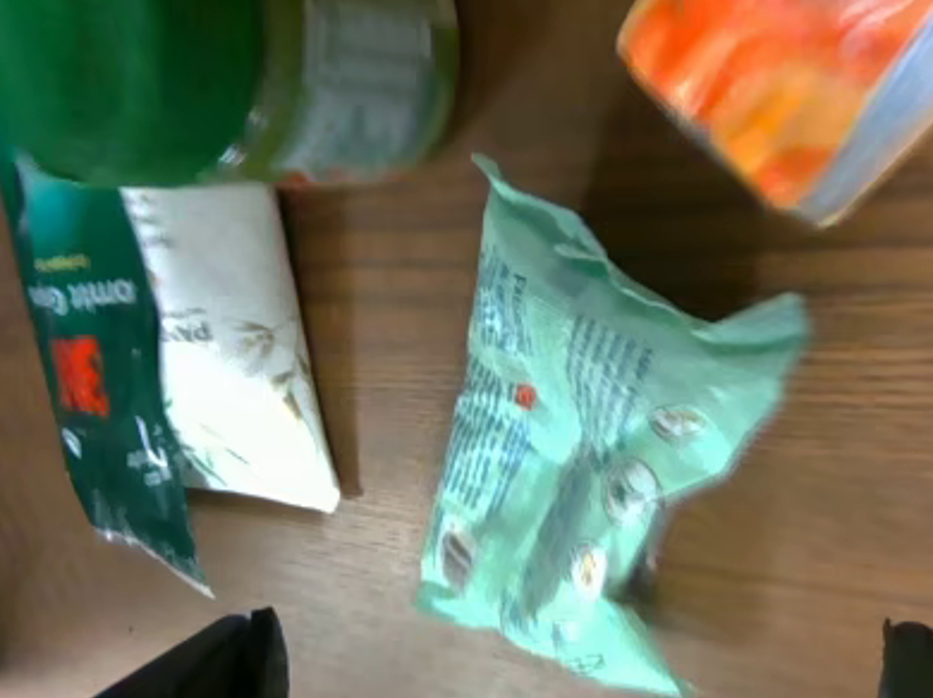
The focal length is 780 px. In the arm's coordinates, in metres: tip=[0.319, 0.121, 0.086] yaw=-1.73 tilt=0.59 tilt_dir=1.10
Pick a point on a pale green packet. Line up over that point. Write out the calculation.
Pale green packet: at (620, 395)
Going straight down, the gripper lands at: (793, 449)
Offset right in the picture ≈ -0.020 m
Offset up in the picture ≈ 0.019 m
Picture right, in the arm's axes = (cos(yaw), sin(yaw)) = (cos(-1.73), sin(-1.73)) = (-0.159, -0.987)
Picture up, in the arm's axes = (-sin(yaw), cos(yaw)) = (0.987, -0.159)
Move = offset right * picture right + offset up * picture up = -0.020 * (-0.159, -0.987) + 0.019 * (0.987, -0.159) = (0.022, 0.017) m
Goal = tip + move = (0.319, 0.121) + (0.022, 0.017) = (0.341, 0.138) m
Distance to move = sqrt(0.022^2 + 0.017^2) = 0.028 m
Already lined up (within 0.02 m)? 0.028 >= 0.02, so no
